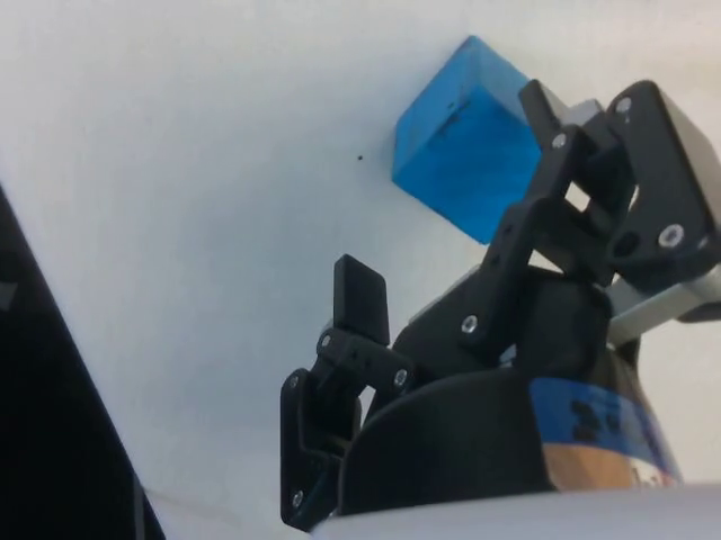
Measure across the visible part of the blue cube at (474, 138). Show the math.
Physical size: about 6.6 cm
Endpoints: (426, 203), (523, 74)
Size in pixels = sqrt((523 - 426)^2 + (203 - 74)^2) = 161 px
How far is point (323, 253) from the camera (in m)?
0.35
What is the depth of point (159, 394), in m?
0.43
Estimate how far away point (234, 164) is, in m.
0.32
